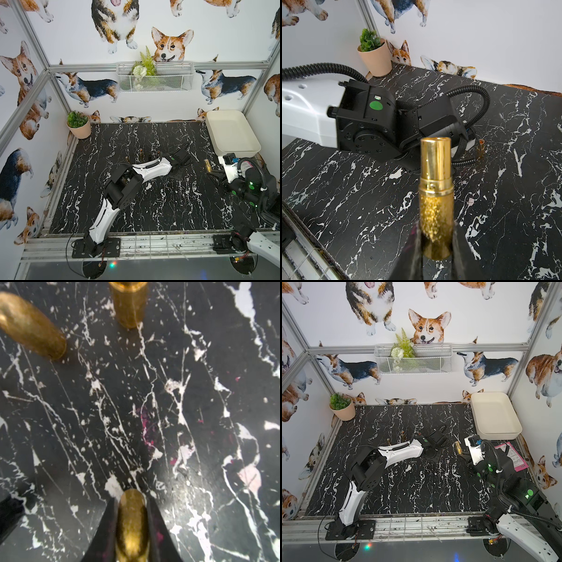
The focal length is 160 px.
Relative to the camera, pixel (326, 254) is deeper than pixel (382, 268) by 63 millimetres.
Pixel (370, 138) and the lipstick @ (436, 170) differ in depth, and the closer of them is the lipstick @ (436, 170).
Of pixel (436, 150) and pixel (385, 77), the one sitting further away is pixel (385, 77).
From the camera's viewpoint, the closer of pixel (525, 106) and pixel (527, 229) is pixel (527, 229).
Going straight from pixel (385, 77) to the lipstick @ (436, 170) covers 807 millimetres.
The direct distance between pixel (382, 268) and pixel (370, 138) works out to 292 millimetres.
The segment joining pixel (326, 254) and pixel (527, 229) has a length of 460 millimetres.
